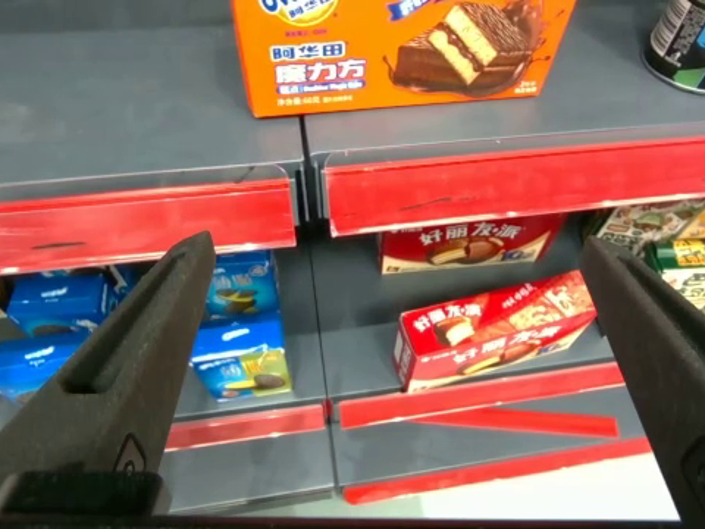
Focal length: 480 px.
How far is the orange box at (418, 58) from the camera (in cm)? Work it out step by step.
Physical size ≈ 18.5 cm
Endpoints: (241, 58), (552, 58)
Size in pixels = 552 - 241 = 311 px
Distance = focal length · physical size / size in pixels = 480 · 18.5 / 311 = 28.6 cm
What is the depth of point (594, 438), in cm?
94.8
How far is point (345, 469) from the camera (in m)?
0.90
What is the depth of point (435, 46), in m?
0.28
